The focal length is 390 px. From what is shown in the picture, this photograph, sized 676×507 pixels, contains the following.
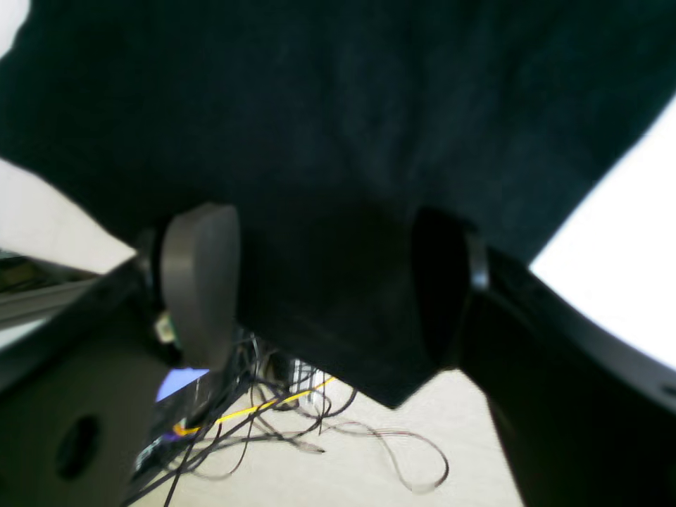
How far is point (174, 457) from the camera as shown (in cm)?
70.3

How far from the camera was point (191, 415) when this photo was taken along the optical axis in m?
0.747

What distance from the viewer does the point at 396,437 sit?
898mm

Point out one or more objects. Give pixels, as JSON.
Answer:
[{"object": "sleeve cloth", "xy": [322, 175]}]

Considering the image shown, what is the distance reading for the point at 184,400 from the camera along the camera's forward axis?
28.78 inches

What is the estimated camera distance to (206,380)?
0.793 meters

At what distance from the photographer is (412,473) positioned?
35.13 inches
